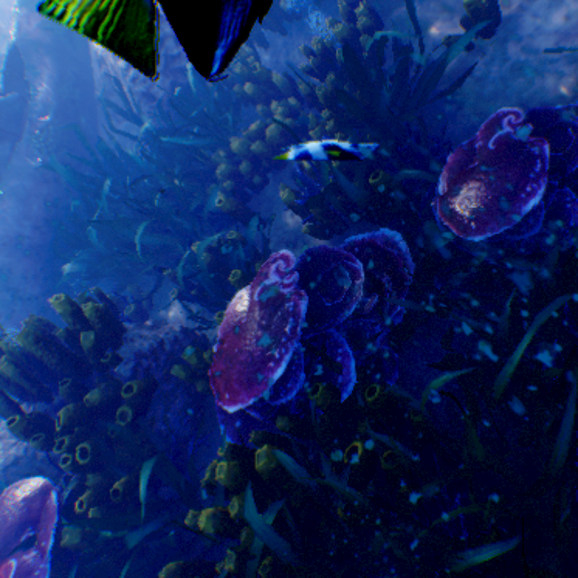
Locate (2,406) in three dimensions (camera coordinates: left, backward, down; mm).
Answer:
(2540, -4920, 1049)

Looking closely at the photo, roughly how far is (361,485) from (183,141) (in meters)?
4.53

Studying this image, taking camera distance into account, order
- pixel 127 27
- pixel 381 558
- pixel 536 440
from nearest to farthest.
pixel 127 27, pixel 536 440, pixel 381 558

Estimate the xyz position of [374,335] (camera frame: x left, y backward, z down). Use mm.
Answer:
(-606, -3388, 316)

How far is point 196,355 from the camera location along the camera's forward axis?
422 cm

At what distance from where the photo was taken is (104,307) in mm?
4756

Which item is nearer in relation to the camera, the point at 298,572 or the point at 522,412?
the point at 298,572

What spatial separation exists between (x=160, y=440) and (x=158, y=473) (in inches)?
19.1

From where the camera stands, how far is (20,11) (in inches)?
358

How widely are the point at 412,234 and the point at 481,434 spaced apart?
1902mm

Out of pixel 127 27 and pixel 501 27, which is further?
pixel 501 27

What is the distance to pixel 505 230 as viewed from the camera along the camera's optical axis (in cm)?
299

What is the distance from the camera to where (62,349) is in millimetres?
4715

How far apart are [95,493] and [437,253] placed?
3371mm

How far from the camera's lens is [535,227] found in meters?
3.01

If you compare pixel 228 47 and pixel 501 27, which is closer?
pixel 228 47

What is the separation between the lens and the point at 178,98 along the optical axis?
6911mm

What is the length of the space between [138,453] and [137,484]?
23cm

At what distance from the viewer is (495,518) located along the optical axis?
2.41 metres

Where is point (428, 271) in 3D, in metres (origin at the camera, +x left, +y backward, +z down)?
(-1.10, -3.74, -0.14)

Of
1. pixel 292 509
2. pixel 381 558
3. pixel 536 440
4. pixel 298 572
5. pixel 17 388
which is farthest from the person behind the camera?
pixel 17 388

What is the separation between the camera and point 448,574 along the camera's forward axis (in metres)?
2.18

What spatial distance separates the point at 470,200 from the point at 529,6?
2.55 meters
